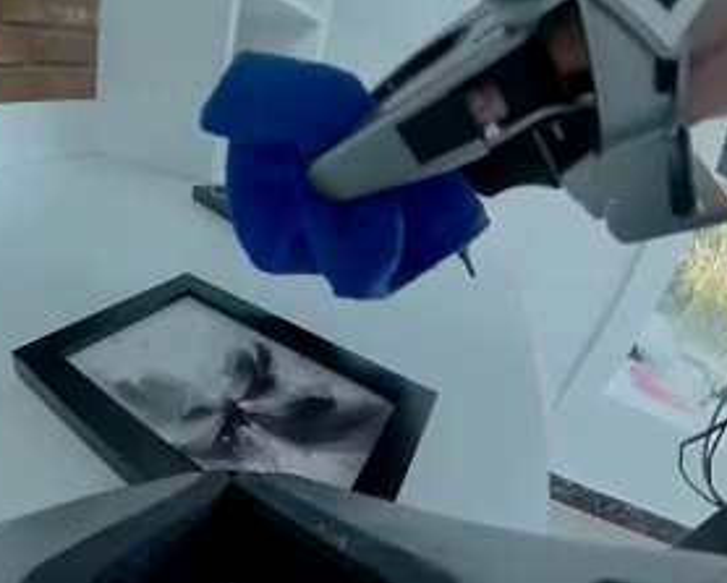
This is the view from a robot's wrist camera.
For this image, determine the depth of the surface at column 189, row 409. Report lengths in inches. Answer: About 5.2 in
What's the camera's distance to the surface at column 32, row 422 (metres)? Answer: About 0.105 m
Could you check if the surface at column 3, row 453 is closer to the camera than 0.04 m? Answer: No
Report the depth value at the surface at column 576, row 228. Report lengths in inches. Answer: About 32.6 in
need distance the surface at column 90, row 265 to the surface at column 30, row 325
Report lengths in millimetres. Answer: About 75 mm
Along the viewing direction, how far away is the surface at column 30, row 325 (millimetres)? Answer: About 144 mm
